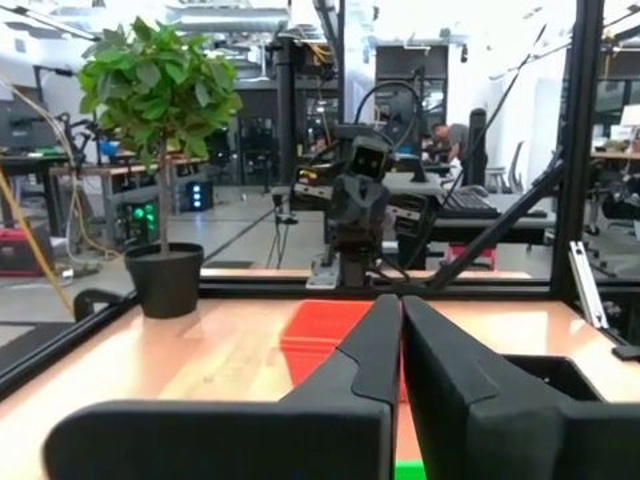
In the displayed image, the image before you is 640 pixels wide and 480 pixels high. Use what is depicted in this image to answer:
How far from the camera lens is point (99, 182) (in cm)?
484.0

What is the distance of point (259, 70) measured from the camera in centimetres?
492.8

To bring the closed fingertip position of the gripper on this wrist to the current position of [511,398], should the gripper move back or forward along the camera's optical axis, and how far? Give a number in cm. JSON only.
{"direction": "back", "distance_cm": 5.2}

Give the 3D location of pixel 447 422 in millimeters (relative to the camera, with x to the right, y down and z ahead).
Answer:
(19, 28, 64)

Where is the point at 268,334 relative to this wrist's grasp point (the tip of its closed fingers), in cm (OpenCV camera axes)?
(-9.1, 11.4, 51.2)

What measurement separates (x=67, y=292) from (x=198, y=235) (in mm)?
1181

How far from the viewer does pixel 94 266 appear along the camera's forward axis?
4171mm

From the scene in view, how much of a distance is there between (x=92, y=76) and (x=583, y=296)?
2.573ft

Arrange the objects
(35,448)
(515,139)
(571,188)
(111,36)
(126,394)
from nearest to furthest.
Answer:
(35,448)
(126,394)
(111,36)
(571,188)
(515,139)

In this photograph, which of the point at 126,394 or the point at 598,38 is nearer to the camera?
the point at 126,394

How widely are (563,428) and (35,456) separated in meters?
0.48

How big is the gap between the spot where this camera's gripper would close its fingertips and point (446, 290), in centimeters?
68.5

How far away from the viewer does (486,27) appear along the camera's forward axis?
14.790 ft

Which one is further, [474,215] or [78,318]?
[474,215]

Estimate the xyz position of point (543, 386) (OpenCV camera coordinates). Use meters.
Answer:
(0.033, 0.021, 0.060)

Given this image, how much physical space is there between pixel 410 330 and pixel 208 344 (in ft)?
1.80

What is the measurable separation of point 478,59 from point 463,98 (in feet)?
1.40

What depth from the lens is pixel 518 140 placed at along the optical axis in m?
4.36

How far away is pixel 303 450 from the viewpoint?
0.119 ft

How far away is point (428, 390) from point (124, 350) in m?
0.59

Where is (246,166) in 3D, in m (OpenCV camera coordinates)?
(-0.837, -0.846, 5.039)

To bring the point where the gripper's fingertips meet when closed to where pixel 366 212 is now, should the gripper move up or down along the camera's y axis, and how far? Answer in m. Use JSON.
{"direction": "up", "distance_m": 0.054}

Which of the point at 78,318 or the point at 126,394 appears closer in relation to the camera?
the point at 126,394

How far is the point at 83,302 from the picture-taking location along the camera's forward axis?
0.71m

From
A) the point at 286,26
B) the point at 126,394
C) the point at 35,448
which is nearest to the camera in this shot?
the point at 35,448

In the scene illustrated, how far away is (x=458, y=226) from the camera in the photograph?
3.751 ft

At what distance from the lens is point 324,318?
1.788ft
